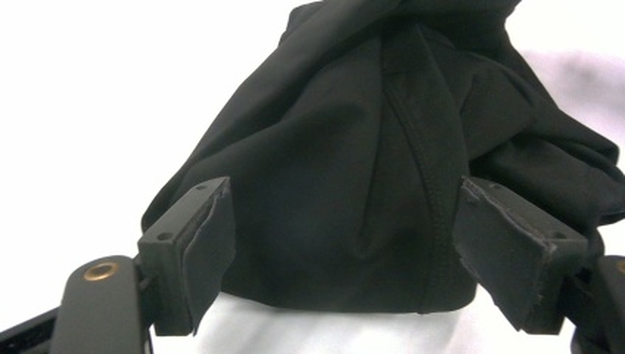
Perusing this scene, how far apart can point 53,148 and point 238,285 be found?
0.12 m

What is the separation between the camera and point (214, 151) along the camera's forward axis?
0.427ft

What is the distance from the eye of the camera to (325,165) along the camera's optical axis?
0.11m

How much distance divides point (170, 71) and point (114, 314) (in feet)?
0.62

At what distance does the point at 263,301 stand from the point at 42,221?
0.346 feet

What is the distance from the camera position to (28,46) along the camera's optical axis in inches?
7.97

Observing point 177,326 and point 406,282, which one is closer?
point 177,326

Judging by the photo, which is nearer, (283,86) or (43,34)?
(283,86)

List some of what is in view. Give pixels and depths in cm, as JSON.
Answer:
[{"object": "cloth", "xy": [354, 183], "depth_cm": 10.7}]

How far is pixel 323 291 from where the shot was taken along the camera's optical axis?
111 millimetres

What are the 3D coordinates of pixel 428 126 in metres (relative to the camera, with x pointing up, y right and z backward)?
(0.018, 0.042, -0.115)

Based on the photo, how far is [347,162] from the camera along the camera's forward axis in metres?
0.11

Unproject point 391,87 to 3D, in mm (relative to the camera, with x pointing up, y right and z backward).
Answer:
(33, 29, -117)

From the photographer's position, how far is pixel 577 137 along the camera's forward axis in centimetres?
14.6

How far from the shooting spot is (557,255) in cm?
6.3

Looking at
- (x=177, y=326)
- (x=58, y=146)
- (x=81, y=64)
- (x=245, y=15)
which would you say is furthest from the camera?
(x=245, y=15)

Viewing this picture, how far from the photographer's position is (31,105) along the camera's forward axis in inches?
6.92

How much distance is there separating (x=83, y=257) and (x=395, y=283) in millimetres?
122
